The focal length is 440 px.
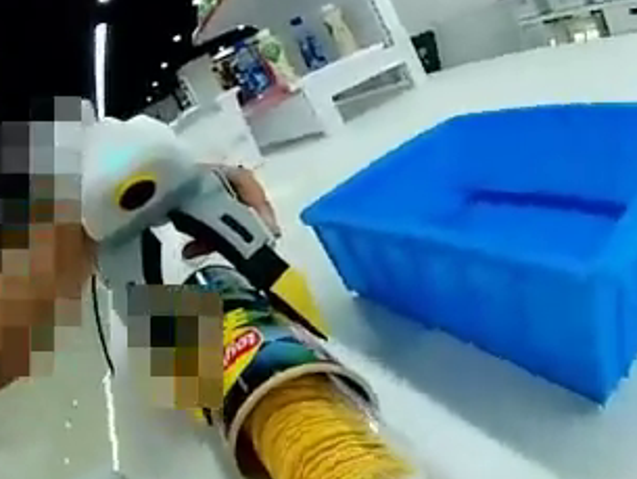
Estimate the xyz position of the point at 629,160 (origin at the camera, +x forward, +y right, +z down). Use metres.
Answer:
(0.223, 0.192, -0.056)

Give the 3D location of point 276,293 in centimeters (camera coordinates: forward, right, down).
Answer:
(26.3, -2.5, 3.2)

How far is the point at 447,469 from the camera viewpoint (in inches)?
6.25

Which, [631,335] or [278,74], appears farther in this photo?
[278,74]

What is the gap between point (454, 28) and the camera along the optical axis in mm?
1954

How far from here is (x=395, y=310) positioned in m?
0.282

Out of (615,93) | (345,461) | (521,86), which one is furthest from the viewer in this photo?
(521,86)

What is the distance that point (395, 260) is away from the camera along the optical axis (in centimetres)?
23.3

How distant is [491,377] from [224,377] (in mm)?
125

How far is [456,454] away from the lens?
163 millimetres

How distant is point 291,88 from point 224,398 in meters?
1.014

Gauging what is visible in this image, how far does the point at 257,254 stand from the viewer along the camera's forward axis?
0.270 m

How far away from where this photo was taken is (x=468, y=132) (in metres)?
0.341

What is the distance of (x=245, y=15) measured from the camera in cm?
143.7

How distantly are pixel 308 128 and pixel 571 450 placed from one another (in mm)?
1142

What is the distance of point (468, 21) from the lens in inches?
76.54

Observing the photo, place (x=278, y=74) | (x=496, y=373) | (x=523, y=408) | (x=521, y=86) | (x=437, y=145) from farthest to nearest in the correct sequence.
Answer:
(x=278, y=74) > (x=521, y=86) > (x=437, y=145) > (x=496, y=373) > (x=523, y=408)

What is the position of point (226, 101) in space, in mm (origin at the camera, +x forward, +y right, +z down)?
(1142, -247, -378)

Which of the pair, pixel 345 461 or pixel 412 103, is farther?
pixel 412 103

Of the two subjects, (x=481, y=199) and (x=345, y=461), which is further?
(x=481, y=199)

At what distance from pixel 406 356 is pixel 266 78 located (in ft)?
3.882

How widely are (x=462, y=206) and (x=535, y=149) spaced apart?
0.287ft
